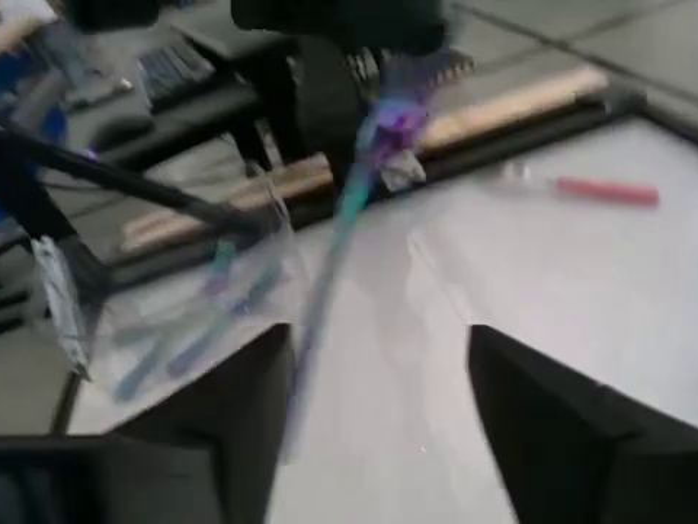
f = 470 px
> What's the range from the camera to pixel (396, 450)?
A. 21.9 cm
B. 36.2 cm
B
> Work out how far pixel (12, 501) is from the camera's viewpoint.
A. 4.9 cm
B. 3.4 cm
B
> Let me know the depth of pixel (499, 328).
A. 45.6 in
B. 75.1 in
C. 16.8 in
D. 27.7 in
C
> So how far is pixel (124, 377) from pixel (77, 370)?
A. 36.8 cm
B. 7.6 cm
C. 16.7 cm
B
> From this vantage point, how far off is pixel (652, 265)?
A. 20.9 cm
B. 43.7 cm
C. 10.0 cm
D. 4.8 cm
B
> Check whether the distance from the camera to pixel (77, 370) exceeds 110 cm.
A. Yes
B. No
B
